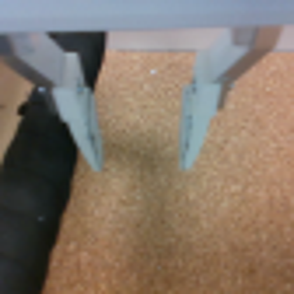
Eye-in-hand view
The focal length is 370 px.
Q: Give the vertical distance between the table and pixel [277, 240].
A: Approx. 0 mm.
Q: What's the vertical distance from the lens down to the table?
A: Approx. 276 mm.
